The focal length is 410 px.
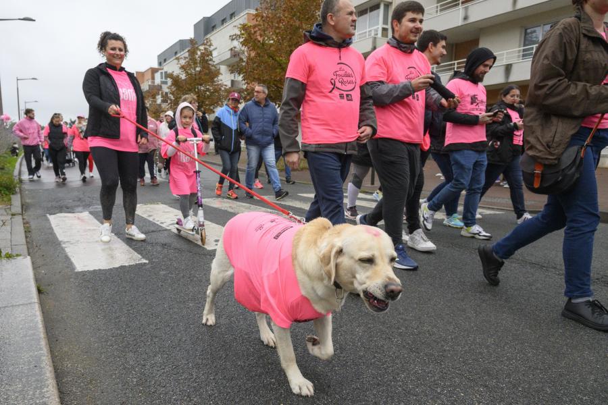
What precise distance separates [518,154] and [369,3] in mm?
25347

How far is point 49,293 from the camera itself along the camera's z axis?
3404 mm

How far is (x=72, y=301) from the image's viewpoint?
10.7 ft

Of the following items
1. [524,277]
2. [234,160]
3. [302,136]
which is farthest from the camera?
[234,160]

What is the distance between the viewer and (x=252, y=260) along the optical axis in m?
2.24

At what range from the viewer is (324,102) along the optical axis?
10.7 ft

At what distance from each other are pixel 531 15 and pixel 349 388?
23.2 m

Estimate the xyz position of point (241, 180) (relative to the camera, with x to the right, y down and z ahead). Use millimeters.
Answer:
(-2064, -725, 13430)

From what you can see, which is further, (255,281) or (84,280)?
(84,280)

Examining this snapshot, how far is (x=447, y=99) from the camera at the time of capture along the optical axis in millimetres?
4160

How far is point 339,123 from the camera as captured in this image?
3.27 meters

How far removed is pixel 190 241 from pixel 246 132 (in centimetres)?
450

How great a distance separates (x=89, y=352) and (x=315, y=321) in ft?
4.66

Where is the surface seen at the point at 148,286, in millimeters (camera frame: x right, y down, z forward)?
(-1368, 739, 3570)

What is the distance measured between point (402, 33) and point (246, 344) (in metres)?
3.02

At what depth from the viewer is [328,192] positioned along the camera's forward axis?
328cm

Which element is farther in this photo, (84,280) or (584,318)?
(84,280)

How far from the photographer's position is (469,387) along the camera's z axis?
6.97 feet

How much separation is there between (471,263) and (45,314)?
3.92 meters

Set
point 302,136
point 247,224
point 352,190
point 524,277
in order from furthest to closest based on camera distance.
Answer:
point 352,190 > point 524,277 > point 302,136 > point 247,224

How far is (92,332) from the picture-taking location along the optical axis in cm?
274

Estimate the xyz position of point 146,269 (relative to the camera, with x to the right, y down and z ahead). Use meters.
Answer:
(-1.56, 0.67, 4.03)
